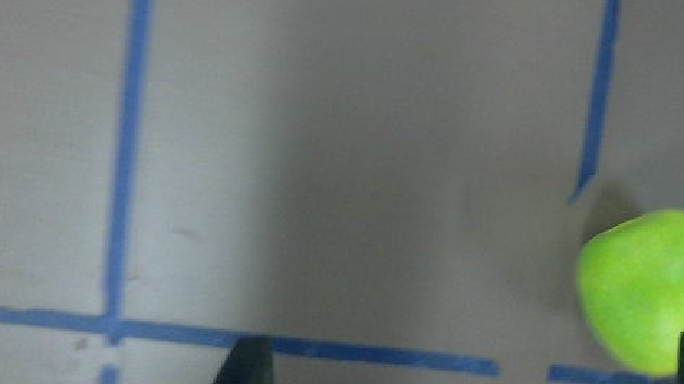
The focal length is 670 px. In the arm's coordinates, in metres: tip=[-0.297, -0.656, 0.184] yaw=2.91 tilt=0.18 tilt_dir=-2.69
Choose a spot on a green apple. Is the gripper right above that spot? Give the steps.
Green apple: pixel (660, 278)
Going straight down, the gripper lands at: (394, 215)
Error right in the image ~ 0.127 m
Error up in the image ~ -0.029 m
Image right, in the arm's axes = (cos(yaw), sin(yaw)) = (cos(2.91), sin(2.91)) = (-0.973, 0.230)
Image up, in the arm's axes = (-sin(yaw), cos(yaw)) = (-0.230, -0.973)
Move = error right * image right + error up * image up = 0.127 * (-0.973, 0.230) + (-0.029) * (-0.230, -0.973) = (-0.117, 0.057) m
New position = tip + move = (-0.297, -0.656) + (-0.117, 0.057) = (-0.414, -0.599) m
Length of the move = sqrt((-0.117)**2 + 0.057**2) = 0.130 m
Lined up (within 0.02 m)? 0.130 >= 0.02, so no
